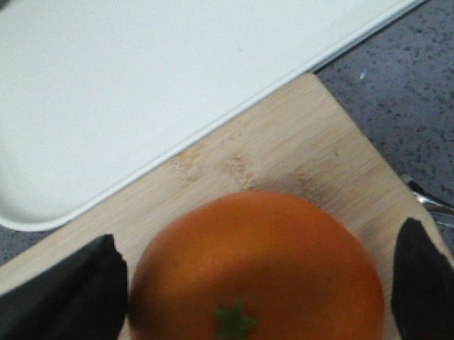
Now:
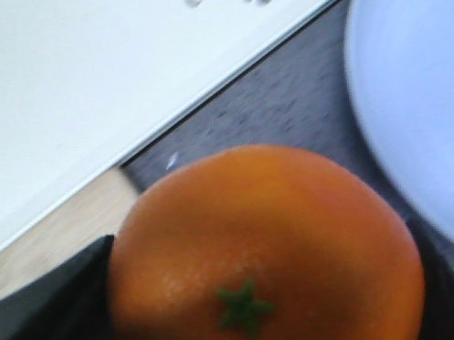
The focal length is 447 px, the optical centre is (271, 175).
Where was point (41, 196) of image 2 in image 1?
[220, 100]
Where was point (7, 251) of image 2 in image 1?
[193, 149]
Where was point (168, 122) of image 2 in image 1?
[365, 31]
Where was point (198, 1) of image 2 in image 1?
out of view
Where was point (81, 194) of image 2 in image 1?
[273, 97]
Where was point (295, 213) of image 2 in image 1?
moved
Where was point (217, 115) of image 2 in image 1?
[416, 30]
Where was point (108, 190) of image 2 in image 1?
[302, 96]
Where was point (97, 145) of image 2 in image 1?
[280, 52]
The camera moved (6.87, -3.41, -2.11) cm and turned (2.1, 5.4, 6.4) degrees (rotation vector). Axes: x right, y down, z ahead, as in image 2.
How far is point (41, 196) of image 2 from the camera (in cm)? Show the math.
Match in image 1: (220, 100)
Lens distortion: small
With the camera's turn undone = (220, 100) rotated by (-2.1, -5.4, -6.4) degrees = (170, 124)
Shift in x = 170 - 41 = 129 px
Pixels from centre = 170 - 271 = -101 px
Depth = (focal length * move right - pixels from centre * move ahead) / shift = (447 * 6.87 - (-101) * (-2.11)) / 129 = (3070.89 - 213.11) / 129 = 2857.78 / 129 = 22.2 cm
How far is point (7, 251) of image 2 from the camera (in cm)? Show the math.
Match in image 1: (193, 149)
Lens distortion: small
With the camera's turn undone = (193, 149) rotated by (-2.1, -5.4, -6.4) degrees = (147, 176)
Shift in x = 147 - 7 = 140 px
Pixels from centre = 147 - 271 = -124 px
Depth = (focal length * move right - pixels from centre * move ahead) / shift = (447 * 6.87 - (-124) * (-2.11)) / 140 = (3070.89 - 261.64) / 140 = 2809.25 / 140 = 20.1 cm
